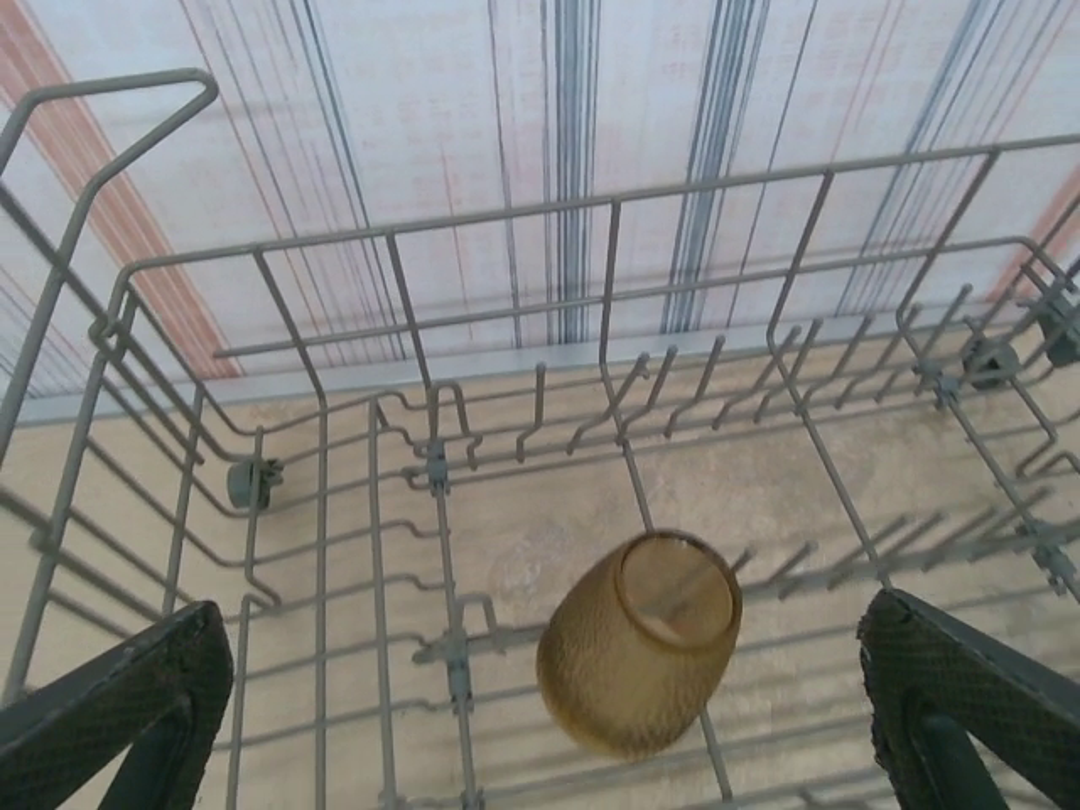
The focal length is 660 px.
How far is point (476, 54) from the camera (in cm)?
33.0
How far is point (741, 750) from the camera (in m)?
0.318
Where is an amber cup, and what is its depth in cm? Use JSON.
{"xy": [642, 642], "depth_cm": 22.7}
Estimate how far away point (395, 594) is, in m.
0.369
